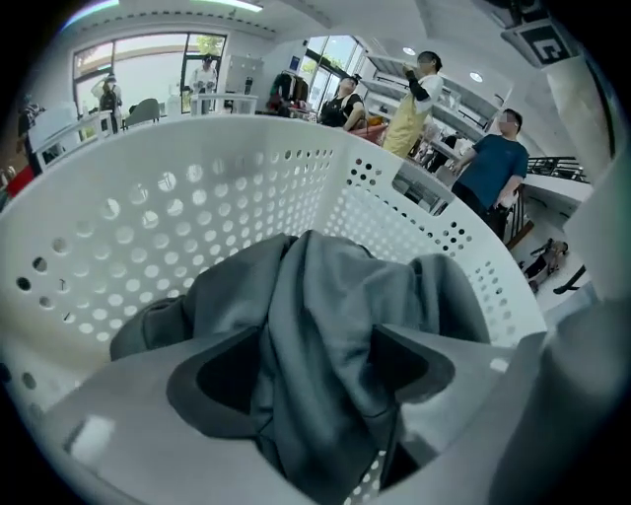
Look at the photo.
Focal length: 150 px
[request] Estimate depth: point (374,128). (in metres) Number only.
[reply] 1.32
